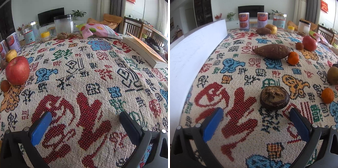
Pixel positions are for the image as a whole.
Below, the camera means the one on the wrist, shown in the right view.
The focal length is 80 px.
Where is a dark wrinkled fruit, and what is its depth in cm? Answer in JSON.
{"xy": [274, 98], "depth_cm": 9.8}
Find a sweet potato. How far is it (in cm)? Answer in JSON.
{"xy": [272, 51], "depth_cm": 16.3}
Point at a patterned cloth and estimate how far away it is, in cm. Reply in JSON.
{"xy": [244, 72], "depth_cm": 15.9}
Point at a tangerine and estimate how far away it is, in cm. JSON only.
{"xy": [293, 58], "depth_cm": 15.7}
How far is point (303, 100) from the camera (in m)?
0.118
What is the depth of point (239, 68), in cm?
16.6
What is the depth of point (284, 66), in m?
0.172
